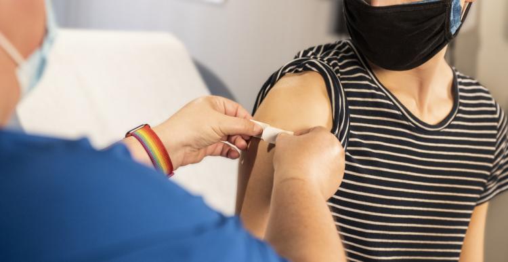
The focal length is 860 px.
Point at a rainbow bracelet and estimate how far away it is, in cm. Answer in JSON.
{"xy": [153, 148], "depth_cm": 93.5}
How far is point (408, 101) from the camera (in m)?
1.12
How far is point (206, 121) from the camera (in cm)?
96.9
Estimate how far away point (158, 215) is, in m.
0.66
